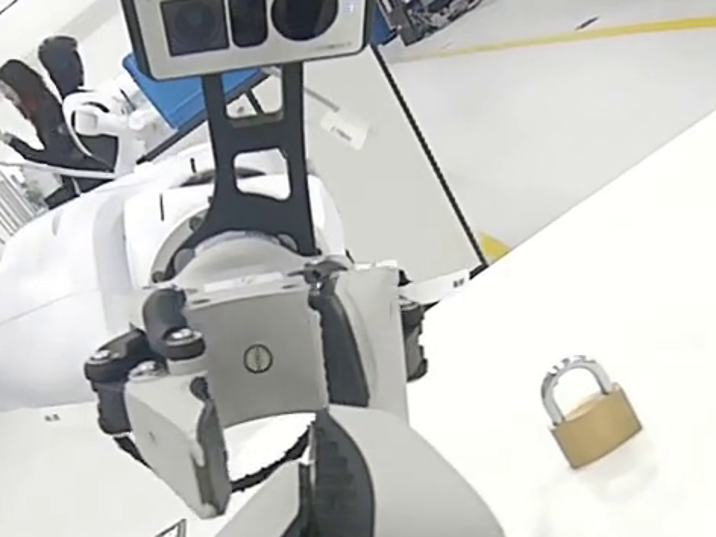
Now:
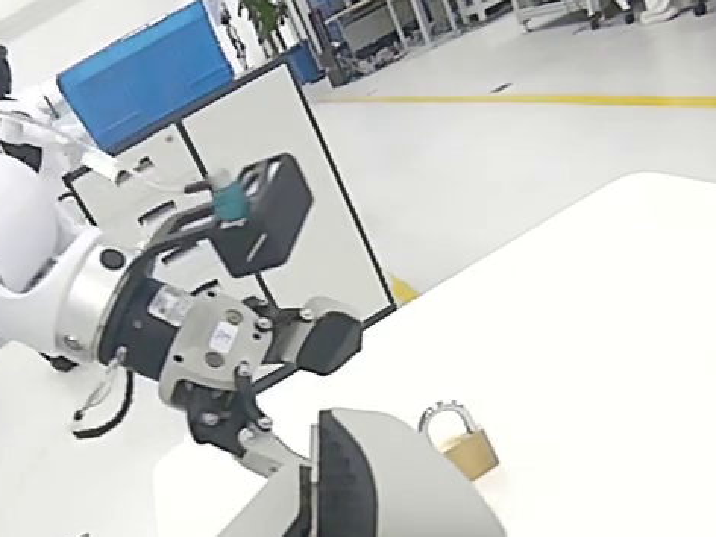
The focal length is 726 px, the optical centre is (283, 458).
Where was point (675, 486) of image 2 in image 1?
out of view
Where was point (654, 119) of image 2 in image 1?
out of view
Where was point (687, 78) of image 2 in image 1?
out of view
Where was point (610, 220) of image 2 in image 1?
out of view
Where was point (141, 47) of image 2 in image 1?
hidden
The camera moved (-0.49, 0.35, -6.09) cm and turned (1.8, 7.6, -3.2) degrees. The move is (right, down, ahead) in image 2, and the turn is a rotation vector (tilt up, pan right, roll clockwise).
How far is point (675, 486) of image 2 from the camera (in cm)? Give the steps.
In image 1: out of view, so can't triangulate
Depth ≈ 39.4 cm
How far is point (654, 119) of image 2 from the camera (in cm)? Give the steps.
In image 1: out of view, so can't triangulate
Depth ≈ 289.1 cm
